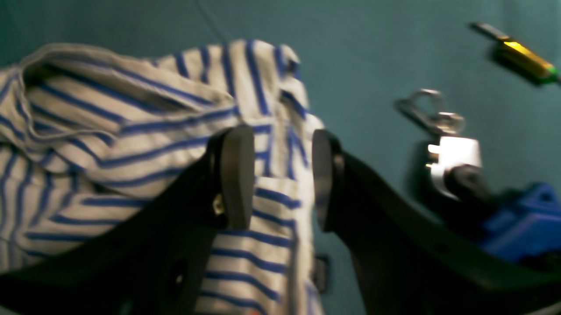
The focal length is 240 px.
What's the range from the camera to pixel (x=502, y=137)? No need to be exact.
Around 18 centimetres.
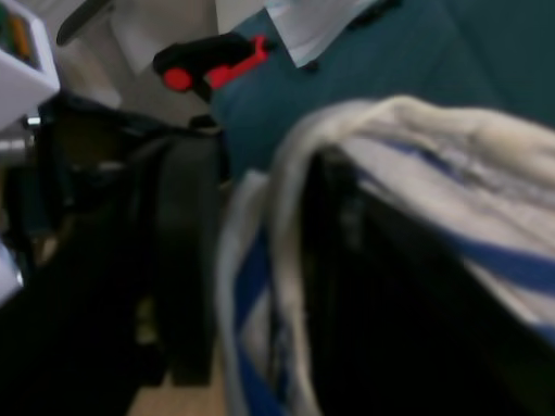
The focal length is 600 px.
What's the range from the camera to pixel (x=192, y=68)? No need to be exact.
Around 42 centimetres.
